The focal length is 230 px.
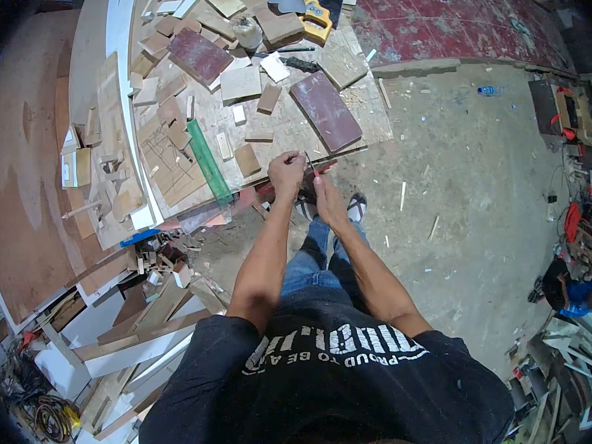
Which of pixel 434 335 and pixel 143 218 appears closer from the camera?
pixel 434 335

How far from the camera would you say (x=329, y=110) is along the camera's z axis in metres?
0.494

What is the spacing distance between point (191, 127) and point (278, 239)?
0.410m

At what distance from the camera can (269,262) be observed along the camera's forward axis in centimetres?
39.2

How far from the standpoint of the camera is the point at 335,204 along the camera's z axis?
0.498m

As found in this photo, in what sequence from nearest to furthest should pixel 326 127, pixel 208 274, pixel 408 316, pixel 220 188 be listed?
1. pixel 408 316
2. pixel 326 127
3. pixel 220 188
4. pixel 208 274

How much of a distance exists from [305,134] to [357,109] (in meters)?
0.146

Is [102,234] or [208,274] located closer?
[102,234]

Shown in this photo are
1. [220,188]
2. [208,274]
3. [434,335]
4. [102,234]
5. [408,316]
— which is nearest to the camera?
[434,335]

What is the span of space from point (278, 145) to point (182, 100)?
1.041 ft

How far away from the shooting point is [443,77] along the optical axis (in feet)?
3.146

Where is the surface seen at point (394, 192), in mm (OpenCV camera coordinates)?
(581, -178, 1254)

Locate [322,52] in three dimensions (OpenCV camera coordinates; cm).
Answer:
(6.3, -43.0, 45.7)

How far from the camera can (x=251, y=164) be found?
1.838 ft

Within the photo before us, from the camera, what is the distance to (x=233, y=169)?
1.879ft

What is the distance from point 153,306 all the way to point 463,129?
2.417 metres

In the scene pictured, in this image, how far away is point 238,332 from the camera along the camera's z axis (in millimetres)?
285

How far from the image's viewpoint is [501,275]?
135.9cm

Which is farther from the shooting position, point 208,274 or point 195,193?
point 208,274

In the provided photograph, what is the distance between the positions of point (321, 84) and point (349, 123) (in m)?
0.120

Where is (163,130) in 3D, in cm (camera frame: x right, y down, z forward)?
(-38.6, -26.9, 54.5)

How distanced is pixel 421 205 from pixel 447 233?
0.313 metres

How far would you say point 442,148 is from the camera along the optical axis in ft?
3.709
